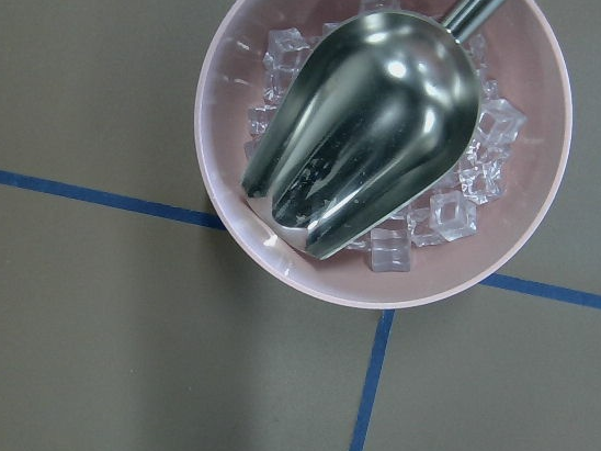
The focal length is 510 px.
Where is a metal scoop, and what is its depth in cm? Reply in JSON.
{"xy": [376, 117], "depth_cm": 27.4}
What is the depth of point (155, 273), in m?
0.38
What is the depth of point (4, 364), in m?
0.39
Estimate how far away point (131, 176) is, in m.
0.37
